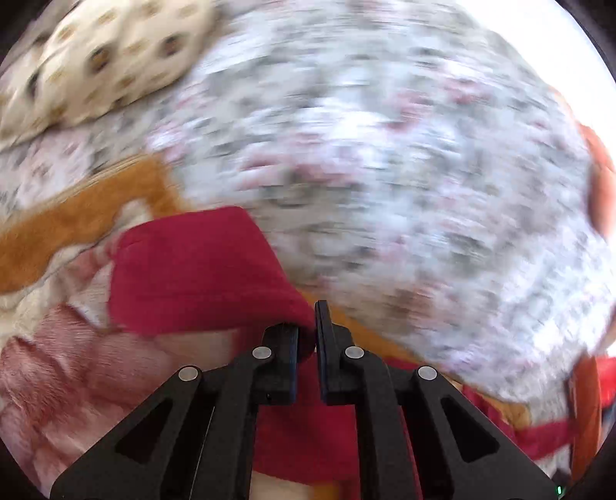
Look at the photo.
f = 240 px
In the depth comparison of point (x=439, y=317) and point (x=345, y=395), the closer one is point (x=345, y=395).
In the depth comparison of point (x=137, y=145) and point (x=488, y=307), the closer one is point (x=137, y=145).
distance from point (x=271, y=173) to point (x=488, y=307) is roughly 39.4 centimetres
